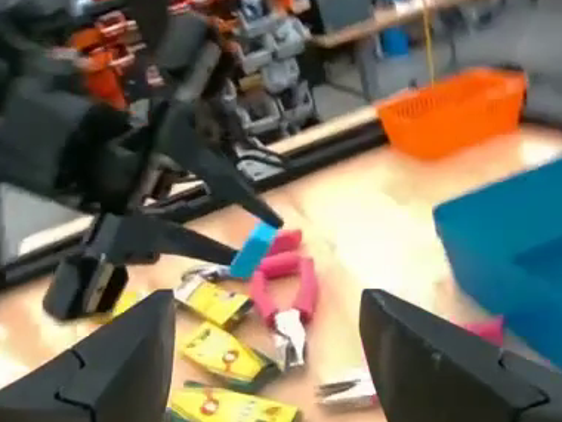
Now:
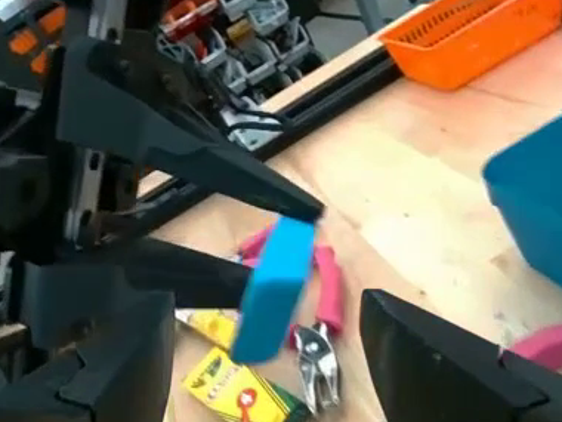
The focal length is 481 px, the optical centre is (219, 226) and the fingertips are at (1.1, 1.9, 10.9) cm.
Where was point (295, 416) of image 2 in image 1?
[267, 370]
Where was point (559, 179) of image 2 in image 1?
[491, 228]
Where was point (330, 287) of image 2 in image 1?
[307, 287]
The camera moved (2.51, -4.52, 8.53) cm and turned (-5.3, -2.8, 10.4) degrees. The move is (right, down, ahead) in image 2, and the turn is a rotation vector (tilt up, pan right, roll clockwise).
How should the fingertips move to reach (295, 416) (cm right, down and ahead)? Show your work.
Match in image 1: (267, 370)
Lens distortion: small
With the camera's turn undone = (267, 370) rotated by (5.3, 2.8, -10.4) degrees = (310, 311)
Disparity in y = 311 - 416 = -105 px
Pixels from centre = 311 - 226 = 85 px
Depth = (focal length × move down - pixels from centre × move ahead) / disparity = (481 × (-4.52) - 85 × 8.53) / (-105) = (-2174.12 - 725.05) / (-105) = -2899.17 / (-105) = 27.6 cm
Right of the camera = (x - centre x) × depth / focal length = (295 - 219) × 27.6 / 481 = 4.4 cm
Down from the camera = (y - centre y) × depth / focal length = (416 - 226) × 27.6 / 481 = 10.9 cm
Offset = (right, down, depth) - fingertips = (4.4, 10.9, 27.6) - (1.1, 1.9, 10.9) = (3.3, 9.0, 16.7) cm
Between the fingers? no
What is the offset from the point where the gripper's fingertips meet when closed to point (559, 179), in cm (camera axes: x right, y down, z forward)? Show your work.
Match in image 1: (491, 228)
Lens distortion: small
With the camera's turn undone = (491, 228) rotated by (5.3, 2.8, -10.4) degrees = (517, 130)
Disparity in y = 130 - 179 = -49 px
Pixels from centre = 130 - 226 = -96 px
Depth = (focal length × move down - pixels from centre × move ahead) / disparity = (481 × (-4.52) - (-96) × 8.53) / (-49) = (-2174.12 - (-818.88)) / (-49) = -1355.24 / (-49) = 27.7 cm
Right of the camera ≈ 19.8 cm
Down from the camera ≈ -2.7 cm
Offset = (right, down, depth) - fingertips = (19.8, -2.7, 27.7) - (1.1, 1.9, 10.9) = (18.7, -4.6, 16.8) cm
Between the fingers? no
